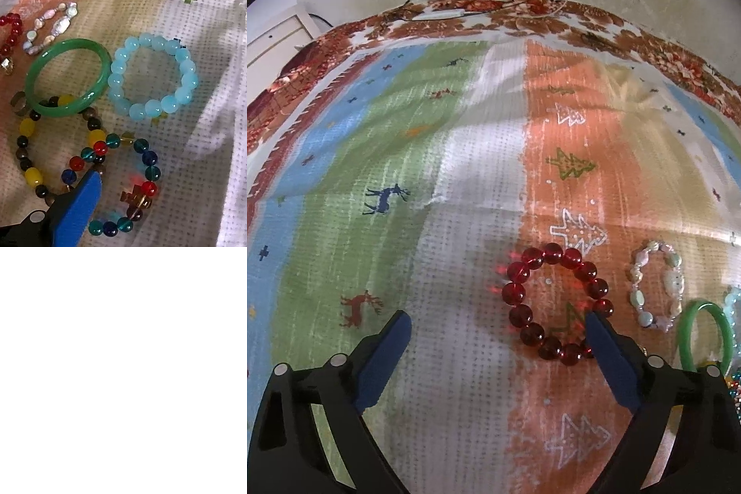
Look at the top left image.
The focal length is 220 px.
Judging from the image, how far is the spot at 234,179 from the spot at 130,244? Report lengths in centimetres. 7.7 centimetres.
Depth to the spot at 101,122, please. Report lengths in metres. 0.152 metres.
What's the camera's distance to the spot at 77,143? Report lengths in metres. 0.151 metres.
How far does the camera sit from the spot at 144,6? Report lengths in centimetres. 17.6 centimetres.
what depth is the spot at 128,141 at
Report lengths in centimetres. 14.2 centimetres.
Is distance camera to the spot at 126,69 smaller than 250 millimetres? Yep.
